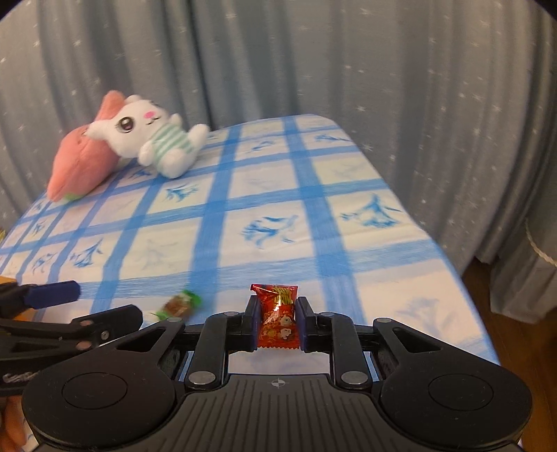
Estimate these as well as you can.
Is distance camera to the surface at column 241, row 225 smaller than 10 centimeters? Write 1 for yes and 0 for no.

0

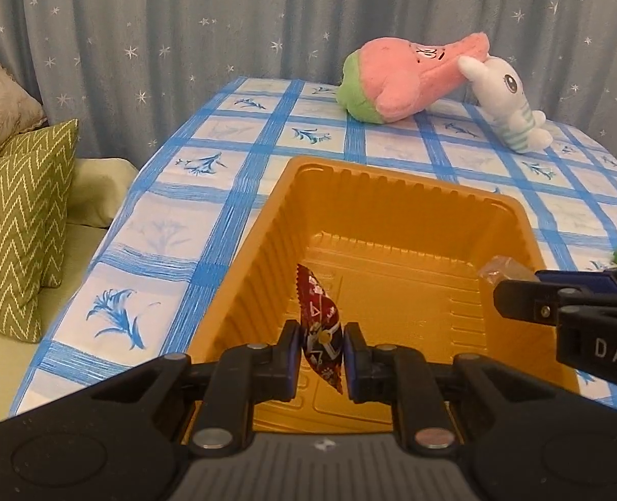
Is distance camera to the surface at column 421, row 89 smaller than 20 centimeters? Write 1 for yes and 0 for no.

0

